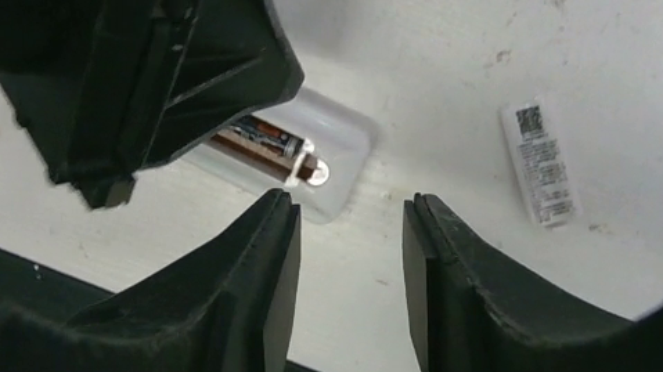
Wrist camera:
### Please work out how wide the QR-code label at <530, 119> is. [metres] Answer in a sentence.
I'd say 0.021 m.

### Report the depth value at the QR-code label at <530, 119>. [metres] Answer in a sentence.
It's 0.269 m away.

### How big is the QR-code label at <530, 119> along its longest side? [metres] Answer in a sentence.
I'd put the QR-code label at <530, 119> at 0.055 m.

